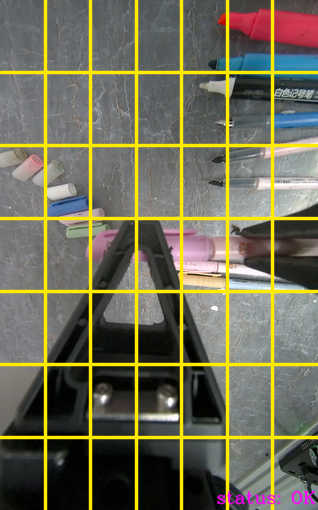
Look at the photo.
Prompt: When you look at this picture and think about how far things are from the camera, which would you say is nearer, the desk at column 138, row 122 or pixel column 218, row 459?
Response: Pixel column 218, row 459 is nearer the lens.

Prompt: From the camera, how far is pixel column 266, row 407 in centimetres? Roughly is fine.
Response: 29 centimetres, roughly.

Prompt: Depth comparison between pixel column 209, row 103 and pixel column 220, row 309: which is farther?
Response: Looks like pixel column 220, row 309.

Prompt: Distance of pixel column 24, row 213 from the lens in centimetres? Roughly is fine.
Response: Somewhere near 26 centimetres.

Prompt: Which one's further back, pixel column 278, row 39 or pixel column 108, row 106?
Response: Pixel column 108, row 106 sits farther back.

